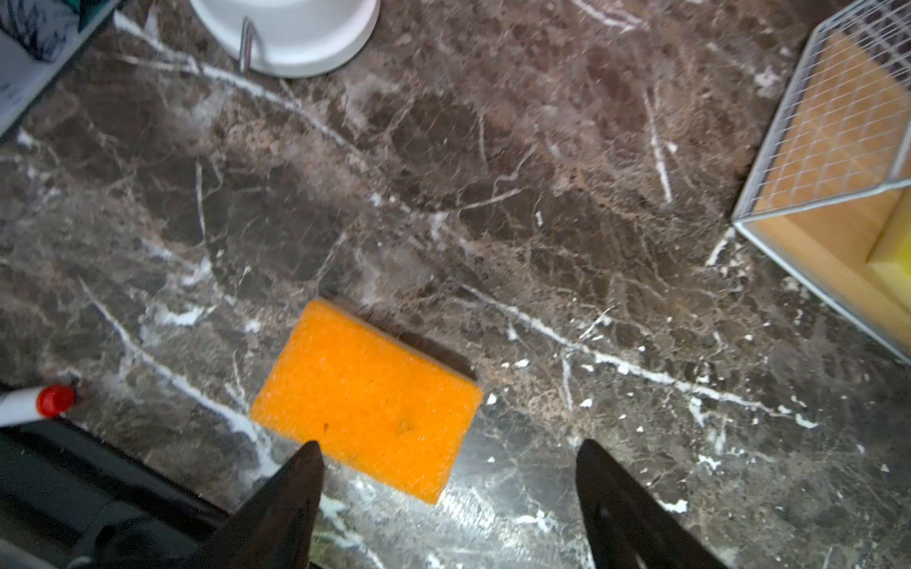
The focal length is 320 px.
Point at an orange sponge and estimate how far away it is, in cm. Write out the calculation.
Pixel: (352, 392)
Edges: (280, 355), (458, 450)
Size in the image = √((458 − 280)² + (450 − 355)²) = 202 px
Real size ≈ 11.5 cm
Distance from the camera = focal length × real size ÷ size in the image = 320 × 11.5 ÷ 202 = 18.2 cm
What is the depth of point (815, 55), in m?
0.27
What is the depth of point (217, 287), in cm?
19.4
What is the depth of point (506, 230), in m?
0.23
